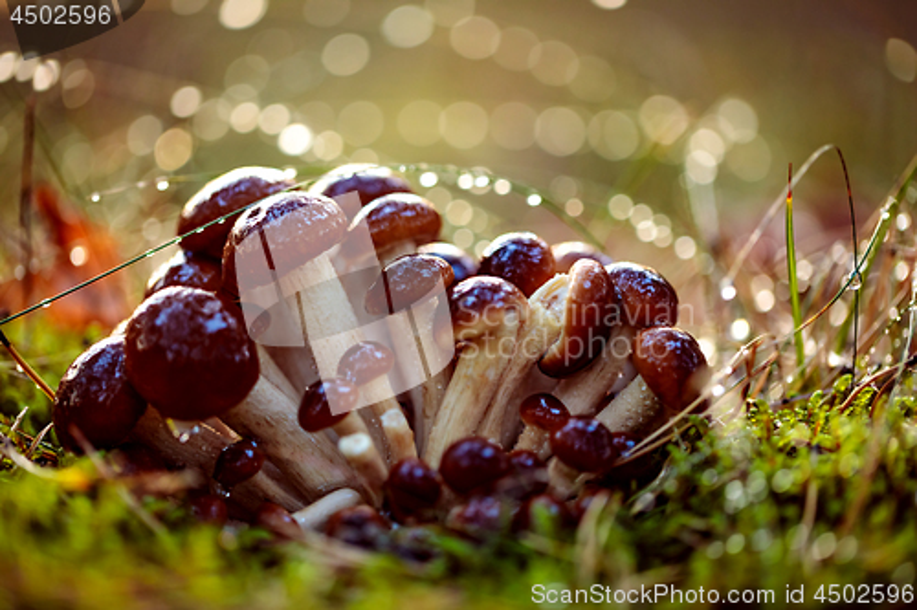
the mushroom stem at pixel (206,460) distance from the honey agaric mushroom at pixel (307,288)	5.0 cm.
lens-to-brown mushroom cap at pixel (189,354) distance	18.3 cm.
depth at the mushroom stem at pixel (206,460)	21.3 cm.
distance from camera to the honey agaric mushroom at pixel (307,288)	21.4 cm.
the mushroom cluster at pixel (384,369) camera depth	20.4 cm.
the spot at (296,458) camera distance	21.3 cm.
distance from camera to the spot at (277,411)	21.2 cm.
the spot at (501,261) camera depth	23.0 cm.
